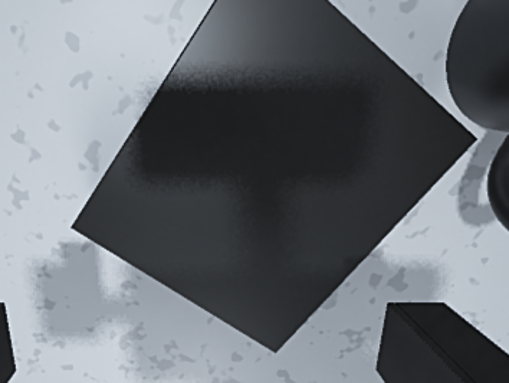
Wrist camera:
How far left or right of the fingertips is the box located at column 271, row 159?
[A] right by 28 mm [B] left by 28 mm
A
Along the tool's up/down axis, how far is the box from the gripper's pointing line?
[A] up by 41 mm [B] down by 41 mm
A
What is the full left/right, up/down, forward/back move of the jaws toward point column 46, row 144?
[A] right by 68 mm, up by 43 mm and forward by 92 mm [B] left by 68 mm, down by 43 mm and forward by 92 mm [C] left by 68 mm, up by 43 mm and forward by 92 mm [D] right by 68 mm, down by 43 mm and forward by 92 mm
C
